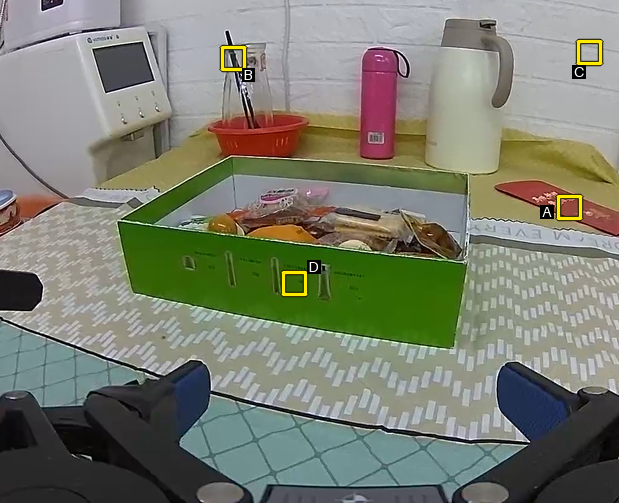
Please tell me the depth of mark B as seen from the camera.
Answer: 28.5 inches
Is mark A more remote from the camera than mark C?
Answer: No
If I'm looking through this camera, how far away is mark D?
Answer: 12.5 inches
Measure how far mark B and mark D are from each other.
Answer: 21.8 inches
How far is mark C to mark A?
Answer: 13.8 inches
